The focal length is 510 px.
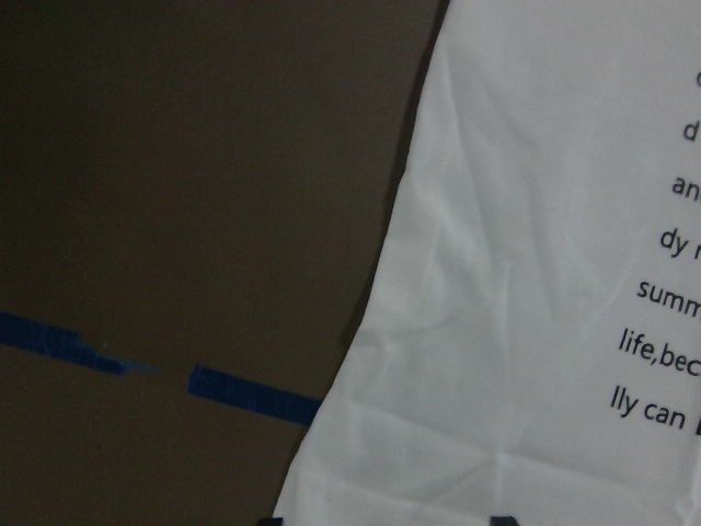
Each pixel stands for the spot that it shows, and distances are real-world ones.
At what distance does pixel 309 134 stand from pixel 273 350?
7.6 centimetres

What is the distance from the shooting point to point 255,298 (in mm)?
176

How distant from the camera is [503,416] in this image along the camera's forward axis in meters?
0.195

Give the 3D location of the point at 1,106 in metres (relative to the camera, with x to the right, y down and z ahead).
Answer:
(-0.110, -0.050, 0.160)

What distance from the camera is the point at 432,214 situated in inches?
7.35

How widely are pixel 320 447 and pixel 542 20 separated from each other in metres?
0.179

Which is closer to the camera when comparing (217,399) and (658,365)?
(217,399)

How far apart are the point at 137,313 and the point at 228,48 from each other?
3.69 inches

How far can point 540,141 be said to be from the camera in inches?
7.64

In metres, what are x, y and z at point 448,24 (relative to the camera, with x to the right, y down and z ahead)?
(0.035, -0.088, 0.185)

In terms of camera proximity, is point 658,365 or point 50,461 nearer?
point 50,461

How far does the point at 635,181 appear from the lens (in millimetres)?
201

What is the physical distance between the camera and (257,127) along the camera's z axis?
0.174 meters

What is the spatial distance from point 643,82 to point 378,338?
0.478 ft

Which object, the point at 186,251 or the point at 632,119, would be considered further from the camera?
the point at 632,119

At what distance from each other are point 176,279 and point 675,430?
0.204m

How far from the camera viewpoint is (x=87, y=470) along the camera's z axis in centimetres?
16.8

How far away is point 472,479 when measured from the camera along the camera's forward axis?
19.3 centimetres

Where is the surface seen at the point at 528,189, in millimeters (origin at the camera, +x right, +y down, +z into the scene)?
(68, -29, 194)

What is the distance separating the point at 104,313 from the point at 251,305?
0.047m

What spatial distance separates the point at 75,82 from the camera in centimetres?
16.3
